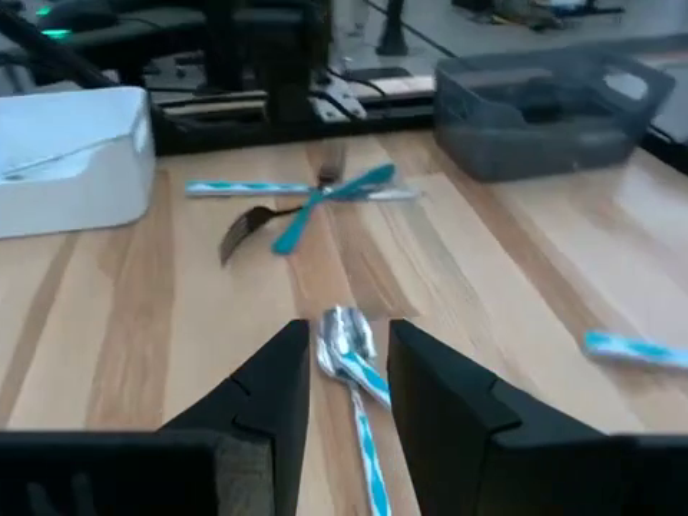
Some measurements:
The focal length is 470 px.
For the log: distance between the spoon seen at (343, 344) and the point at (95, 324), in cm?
It's about 17.6 centimeters.
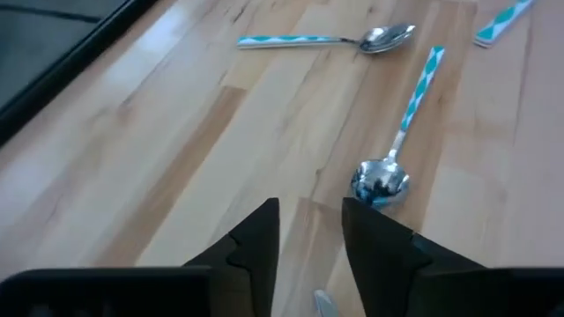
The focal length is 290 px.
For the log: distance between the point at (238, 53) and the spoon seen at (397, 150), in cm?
It's about 20.0 centimeters.
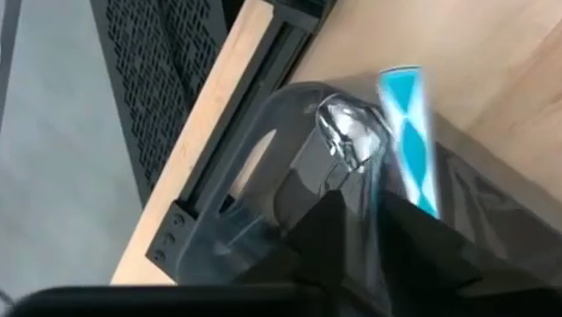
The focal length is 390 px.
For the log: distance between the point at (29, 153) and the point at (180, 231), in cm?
It's about 185.3 centimeters.
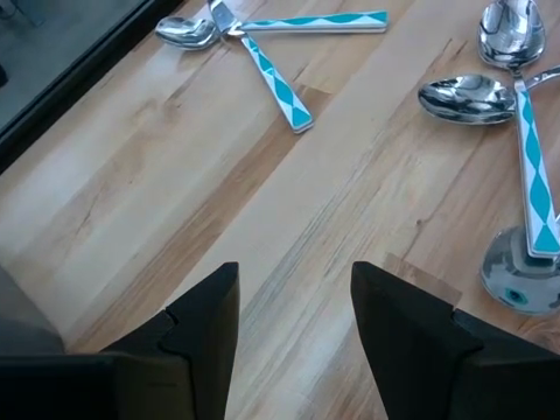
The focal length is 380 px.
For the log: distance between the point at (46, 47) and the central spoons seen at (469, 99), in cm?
It's about 260.8 centimeters.
